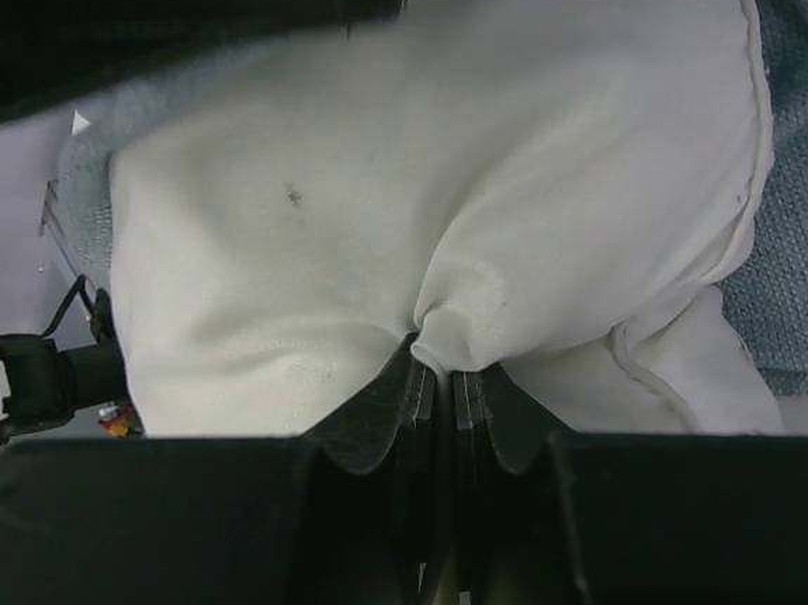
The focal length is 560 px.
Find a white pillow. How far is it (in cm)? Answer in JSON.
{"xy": [513, 173], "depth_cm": 12.7}
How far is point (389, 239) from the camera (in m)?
0.14
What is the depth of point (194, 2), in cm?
7.9
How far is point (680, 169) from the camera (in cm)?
12.4
